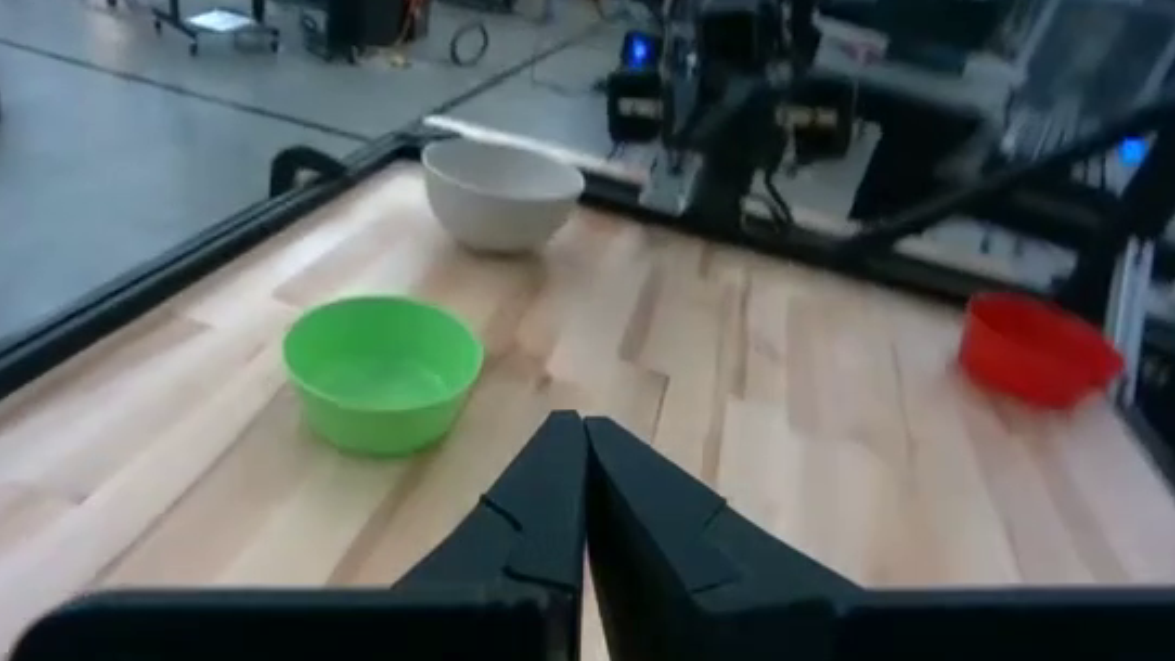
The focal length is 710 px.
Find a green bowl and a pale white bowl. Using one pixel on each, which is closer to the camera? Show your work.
Green bowl: at (384, 354), depth: about 47.9 cm
Pale white bowl: at (495, 224), depth: about 62.0 cm
Compare the depths: 47.9 < 62.0
Closer to the camera: green bowl
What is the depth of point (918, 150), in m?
1.127
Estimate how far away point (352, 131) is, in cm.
296.4
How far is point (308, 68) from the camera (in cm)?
356.3
